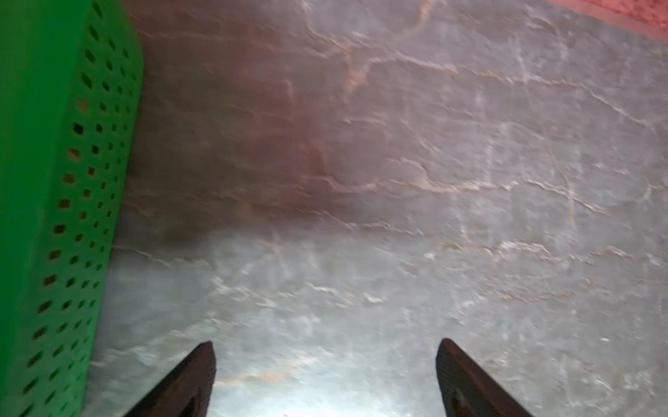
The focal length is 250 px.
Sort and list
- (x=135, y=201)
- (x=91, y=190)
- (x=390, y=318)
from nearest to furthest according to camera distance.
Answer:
(x=91, y=190)
(x=135, y=201)
(x=390, y=318)

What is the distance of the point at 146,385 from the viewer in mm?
128

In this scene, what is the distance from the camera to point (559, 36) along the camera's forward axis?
18.5cm

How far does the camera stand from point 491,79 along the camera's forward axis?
0.570ft

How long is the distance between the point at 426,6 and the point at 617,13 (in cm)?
15.4

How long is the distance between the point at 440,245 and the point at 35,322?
0.603 ft

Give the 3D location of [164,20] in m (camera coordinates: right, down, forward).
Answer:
(-0.092, -0.096, 0.136)

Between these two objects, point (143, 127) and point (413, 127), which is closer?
point (143, 127)

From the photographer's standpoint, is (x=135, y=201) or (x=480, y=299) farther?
(x=480, y=299)

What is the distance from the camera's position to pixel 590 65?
19.0 cm

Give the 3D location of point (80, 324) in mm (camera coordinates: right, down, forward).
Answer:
(-111, 47, 107)

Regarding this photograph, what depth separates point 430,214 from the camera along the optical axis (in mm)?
162

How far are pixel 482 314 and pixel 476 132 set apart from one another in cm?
11.0

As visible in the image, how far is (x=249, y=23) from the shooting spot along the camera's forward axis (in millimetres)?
144

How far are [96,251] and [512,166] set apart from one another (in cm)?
23.8

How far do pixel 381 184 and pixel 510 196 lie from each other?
9.0 centimetres

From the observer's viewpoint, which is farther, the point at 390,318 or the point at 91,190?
the point at 390,318

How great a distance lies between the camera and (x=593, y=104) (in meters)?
0.19

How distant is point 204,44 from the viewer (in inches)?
5.48

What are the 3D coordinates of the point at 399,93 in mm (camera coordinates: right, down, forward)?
(40, -67, 161)

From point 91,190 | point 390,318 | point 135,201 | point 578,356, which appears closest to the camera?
point 91,190

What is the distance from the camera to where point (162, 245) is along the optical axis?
5.19 inches

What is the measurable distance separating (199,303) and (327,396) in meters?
0.09
